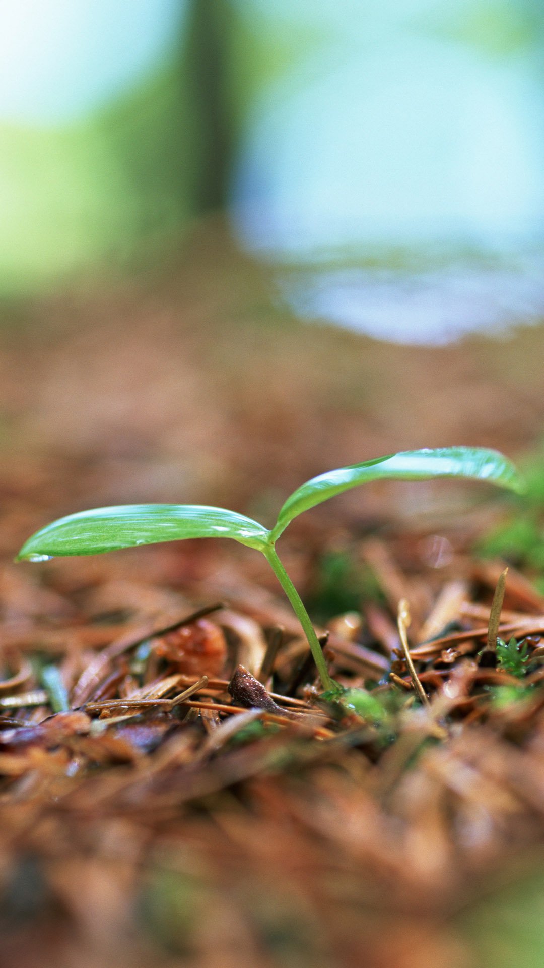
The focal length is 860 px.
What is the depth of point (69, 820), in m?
0.072
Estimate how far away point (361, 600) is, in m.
0.130
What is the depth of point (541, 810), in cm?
6.8
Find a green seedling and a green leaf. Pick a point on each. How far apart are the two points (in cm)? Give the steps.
Green seedling: at (254, 532), depth ~ 9.0 cm
Green leaf: at (139, 530), depth ~ 8.9 cm
Difference in the image plane ~ 1.2 cm
Depth difference = 9.0 - 8.9 = 0.1 cm
Straight-line distance = sqrt(difference in the image plane**2 + depth difference**2) = sqrt(1.2**2 + 0.1**2) = 1.2 cm
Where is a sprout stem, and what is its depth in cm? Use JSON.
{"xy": [300, 616], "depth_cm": 9.2}
